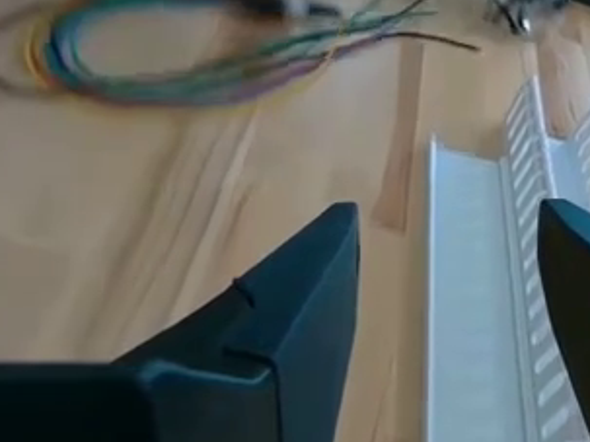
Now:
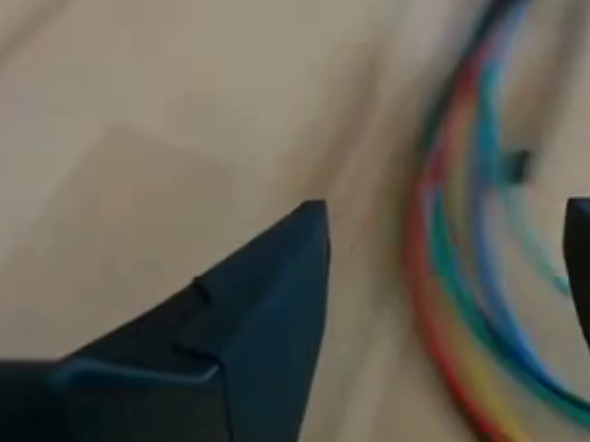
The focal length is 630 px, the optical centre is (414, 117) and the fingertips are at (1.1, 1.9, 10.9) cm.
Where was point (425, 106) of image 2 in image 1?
[181, 211]
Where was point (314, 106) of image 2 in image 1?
[115, 217]
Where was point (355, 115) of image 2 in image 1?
[142, 220]
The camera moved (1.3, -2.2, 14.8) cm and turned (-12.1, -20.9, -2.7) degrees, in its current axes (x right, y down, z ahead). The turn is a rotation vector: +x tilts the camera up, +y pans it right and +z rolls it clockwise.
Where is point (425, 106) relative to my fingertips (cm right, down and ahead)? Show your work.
Same point in image 1: (181, 211)
Lens distortion: small
With the camera's turn undone = (181, 211) rotated by (12.1, 20.9, 2.7) degrees = (421, 69)
Shift in y = 69 - 106 = -37 px
Pixels from centre = 69 - 117 = -48 px
Depth = (focal length × move down - pixels from centre × move ahead) / shift = (630 × (-2.2) - (-48) × 14.8) / (-37) = (-1386 - (-710.4)) / (-37) = -675.6 / (-37) = 18.3 cm
Right of the camera = (x - centre x) × depth / focal length = (425 - 414) × 18.3 / 630 = 0.3 cm
Down from the camera = (y - centre y) × depth / focal length = (106 - 117) × 18.3 / 630 = -0.3 cm
From the fingertips = (right, down, depth) - fingertips = (0.3, -0.3, 18.3) - (1.1, 1.9, 10.9) = (-0.8, -2.2, 7.4) cm
Between the fingers? no
